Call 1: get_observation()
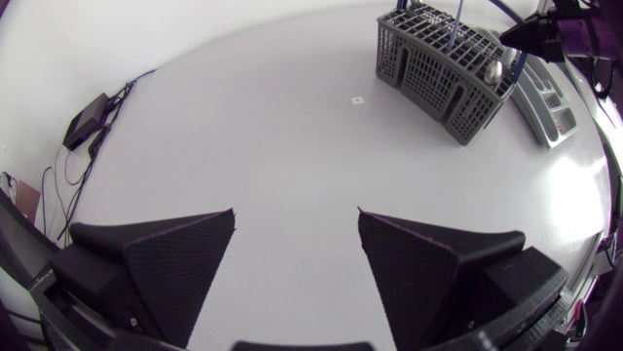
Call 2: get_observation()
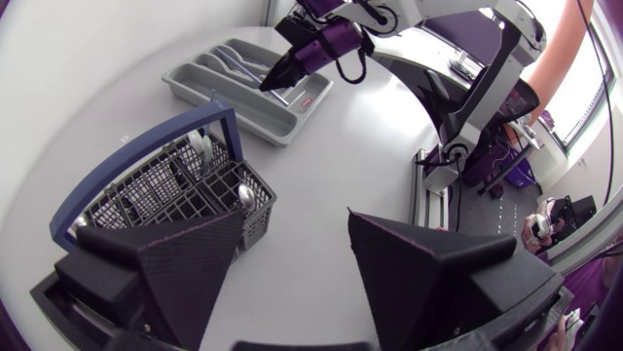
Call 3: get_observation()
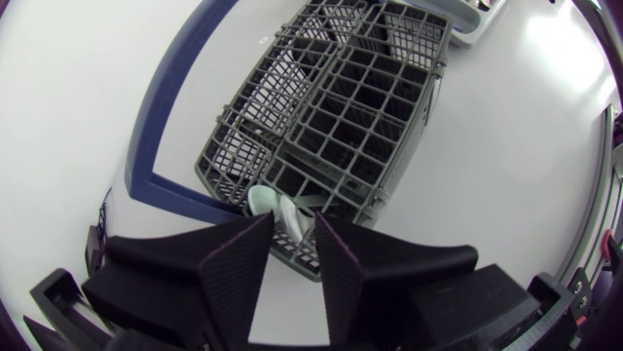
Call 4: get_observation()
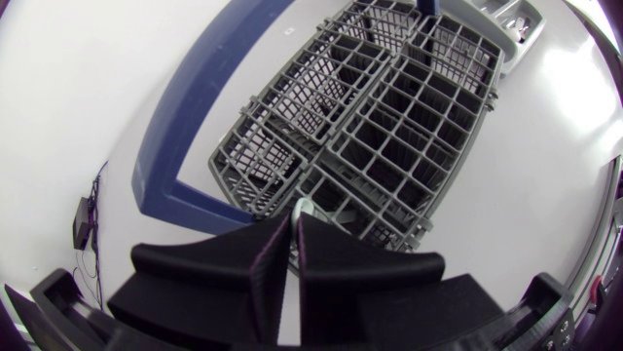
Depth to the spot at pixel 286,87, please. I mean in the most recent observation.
6.7 in from the camera.
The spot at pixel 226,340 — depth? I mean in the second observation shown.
Approximately 8.5 in.
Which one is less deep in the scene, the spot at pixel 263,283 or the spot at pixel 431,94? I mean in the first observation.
Going with the spot at pixel 263,283.
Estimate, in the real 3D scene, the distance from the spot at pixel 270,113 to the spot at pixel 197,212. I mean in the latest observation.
4.0 in or so.
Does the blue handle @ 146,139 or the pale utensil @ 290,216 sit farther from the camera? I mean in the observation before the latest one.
the pale utensil
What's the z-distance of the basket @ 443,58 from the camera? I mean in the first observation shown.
Maybe 8.8 in.
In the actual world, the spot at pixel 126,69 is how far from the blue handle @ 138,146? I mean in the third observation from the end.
Looks like 26.0 in.
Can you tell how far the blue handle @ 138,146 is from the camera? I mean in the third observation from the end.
It's roughly 5.1 in from the lens.
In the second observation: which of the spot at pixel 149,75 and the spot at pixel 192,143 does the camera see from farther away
The spot at pixel 149,75 is farther.
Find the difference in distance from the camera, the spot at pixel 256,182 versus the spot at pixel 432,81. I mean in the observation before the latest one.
1.2 in behind.
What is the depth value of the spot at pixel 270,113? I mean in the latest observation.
Estimated at 6.2 in.
